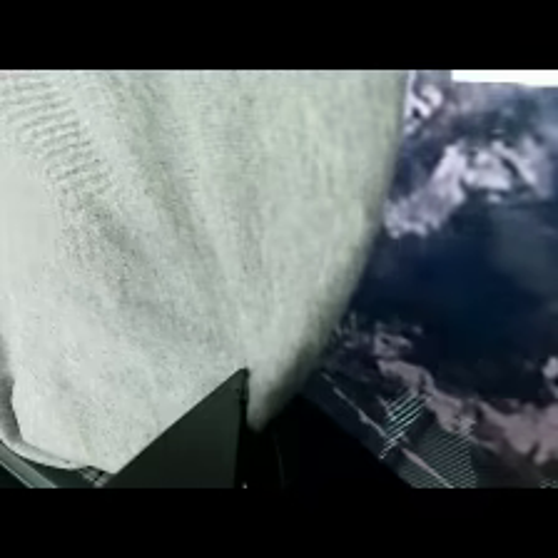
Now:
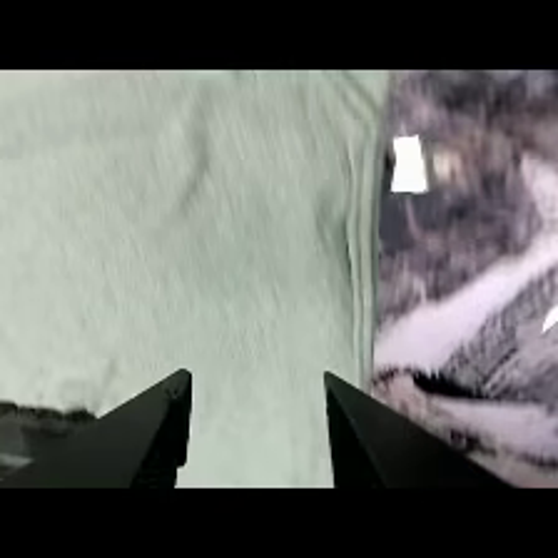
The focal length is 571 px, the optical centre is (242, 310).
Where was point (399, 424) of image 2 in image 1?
on the gripper
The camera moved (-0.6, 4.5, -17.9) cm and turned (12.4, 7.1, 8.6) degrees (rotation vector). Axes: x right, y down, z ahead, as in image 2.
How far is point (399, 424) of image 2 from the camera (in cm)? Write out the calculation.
Same point in image 1: it moves with the camera, so can't triangulate
Depth ≈ 13.3 cm
